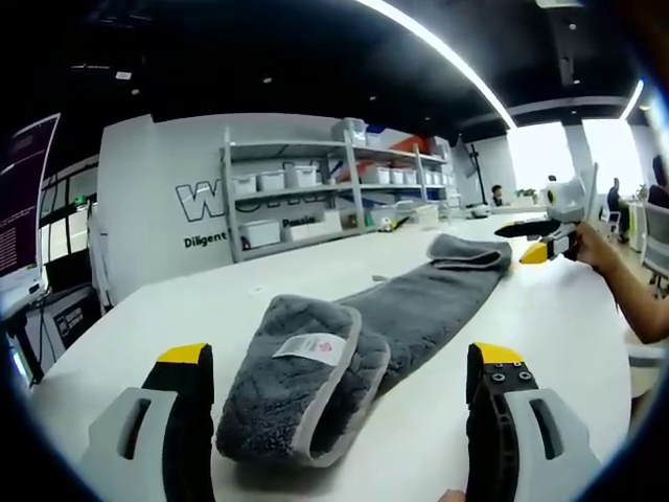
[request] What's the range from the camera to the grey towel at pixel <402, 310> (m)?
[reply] roughly 0.24 meters
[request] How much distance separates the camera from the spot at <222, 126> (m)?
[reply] roughly 2.31 meters
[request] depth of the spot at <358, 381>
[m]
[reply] roughly 0.13 meters
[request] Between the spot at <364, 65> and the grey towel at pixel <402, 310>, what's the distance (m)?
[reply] roughly 3.11 meters
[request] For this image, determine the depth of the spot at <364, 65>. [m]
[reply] roughly 2.13 meters
